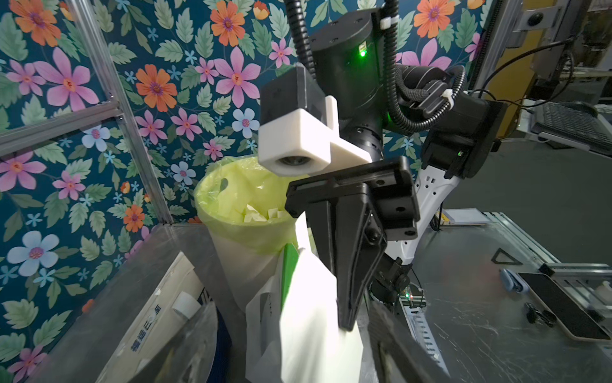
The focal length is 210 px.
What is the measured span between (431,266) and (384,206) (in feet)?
2.04

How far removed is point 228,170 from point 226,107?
0.24m

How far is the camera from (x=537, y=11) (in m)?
0.48

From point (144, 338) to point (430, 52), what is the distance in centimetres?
80.6

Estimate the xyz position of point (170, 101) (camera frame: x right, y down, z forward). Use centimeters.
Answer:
(-37.7, -26.0, 64.5)

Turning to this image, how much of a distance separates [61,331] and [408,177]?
2.638ft

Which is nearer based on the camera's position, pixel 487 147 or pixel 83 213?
pixel 487 147

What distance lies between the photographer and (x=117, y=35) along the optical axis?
565 mm

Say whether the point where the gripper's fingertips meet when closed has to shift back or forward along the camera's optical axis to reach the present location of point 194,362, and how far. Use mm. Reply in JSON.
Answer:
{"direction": "back", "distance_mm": 23}

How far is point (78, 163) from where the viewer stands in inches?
21.54

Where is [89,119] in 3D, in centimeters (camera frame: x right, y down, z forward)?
(-53.4, -18.0, 55.3)

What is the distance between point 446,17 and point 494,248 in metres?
0.66

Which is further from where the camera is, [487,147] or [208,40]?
[208,40]

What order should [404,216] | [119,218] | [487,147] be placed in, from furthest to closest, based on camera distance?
[119,218]
[487,147]
[404,216]

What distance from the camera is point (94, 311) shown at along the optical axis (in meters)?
0.55

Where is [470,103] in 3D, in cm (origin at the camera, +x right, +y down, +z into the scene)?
(24.2, -11.5, 29.5)

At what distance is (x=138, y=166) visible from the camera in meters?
0.73

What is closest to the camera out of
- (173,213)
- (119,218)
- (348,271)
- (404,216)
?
(348,271)

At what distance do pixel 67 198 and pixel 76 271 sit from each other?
0.18 metres

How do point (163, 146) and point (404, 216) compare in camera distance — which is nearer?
point (404, 216)

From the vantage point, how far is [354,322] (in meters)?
0.13

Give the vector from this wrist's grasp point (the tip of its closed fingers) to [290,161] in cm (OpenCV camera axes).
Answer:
(-0.3, -6.6, 1.4)

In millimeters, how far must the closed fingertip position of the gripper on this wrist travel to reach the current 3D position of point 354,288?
66

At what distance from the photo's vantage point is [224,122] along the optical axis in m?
0.67

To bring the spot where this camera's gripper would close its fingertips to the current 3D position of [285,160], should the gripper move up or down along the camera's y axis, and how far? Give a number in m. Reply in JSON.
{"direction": "up", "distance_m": 0.066}

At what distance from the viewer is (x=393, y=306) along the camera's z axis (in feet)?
1.74

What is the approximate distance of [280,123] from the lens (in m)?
0.10
